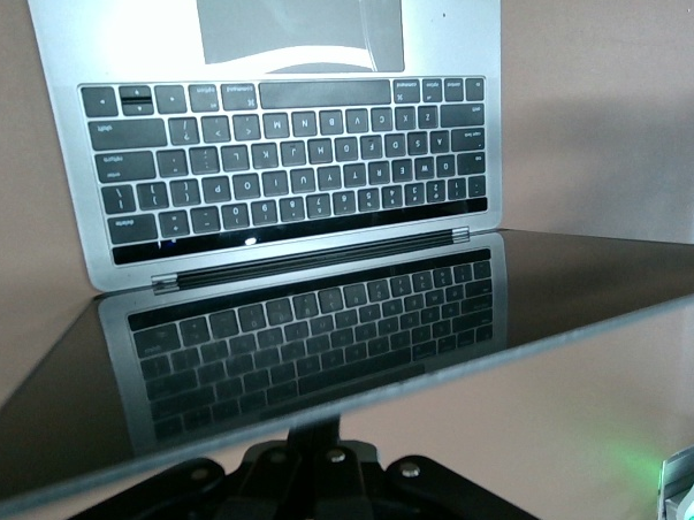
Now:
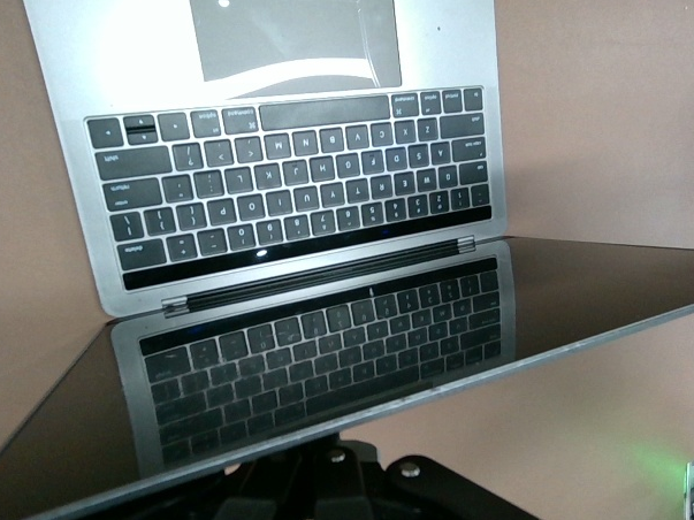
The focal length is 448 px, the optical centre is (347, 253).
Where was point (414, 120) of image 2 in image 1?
[415, 106]
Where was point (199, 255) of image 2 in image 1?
[192, 233]
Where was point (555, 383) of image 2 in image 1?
[540, 378]
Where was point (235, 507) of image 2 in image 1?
on the gripper
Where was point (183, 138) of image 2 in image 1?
[180, 112]
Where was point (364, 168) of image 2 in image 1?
[362, 153]
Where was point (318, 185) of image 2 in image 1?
[315, 168]
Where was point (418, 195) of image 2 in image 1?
[415, 182]
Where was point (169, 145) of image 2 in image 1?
[165, 118]
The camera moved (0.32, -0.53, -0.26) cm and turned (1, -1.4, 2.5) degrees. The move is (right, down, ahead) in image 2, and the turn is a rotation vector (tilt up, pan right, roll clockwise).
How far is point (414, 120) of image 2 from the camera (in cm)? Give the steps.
Match in image 1: (415, 106)
Lens distortion: small
Without the rotation = (415, 106) rotated by (-1, 1.4, -2.5) degrees = (420, 111)
Disparity in y = 111 − 120 = -9 px, too small to triangulate
Depth by eye ≈ 33.1 cm
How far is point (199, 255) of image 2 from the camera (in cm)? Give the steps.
Match in image 1: (192, 233)
Lens distortion: small
Without the rotation = (192, 233) rotated by (-1, 1.4, -2.5) degrees = (204, 247)
Disparity in y = 247 − 255 = -8 px, too small to triangulate
Depth by eye ≈ 28.9 cm
